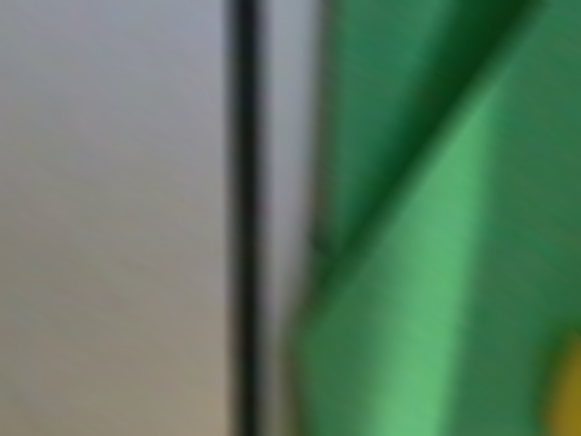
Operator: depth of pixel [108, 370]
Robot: About 2.8 in.
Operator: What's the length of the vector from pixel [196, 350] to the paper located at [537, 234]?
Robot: About 1.5 in.
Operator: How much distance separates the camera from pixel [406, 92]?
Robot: About 3.6 in.
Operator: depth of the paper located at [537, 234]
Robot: About 3.7 in.
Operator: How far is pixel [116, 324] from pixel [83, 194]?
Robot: About 0.4 in.
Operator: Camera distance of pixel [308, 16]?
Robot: About 3.3 in.
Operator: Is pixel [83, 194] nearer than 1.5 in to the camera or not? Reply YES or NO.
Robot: NO.
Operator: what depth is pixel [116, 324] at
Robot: About 2.8 in.
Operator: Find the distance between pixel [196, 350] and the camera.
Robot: About 3.1 in.
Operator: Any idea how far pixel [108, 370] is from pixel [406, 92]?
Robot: About 1.6 in.
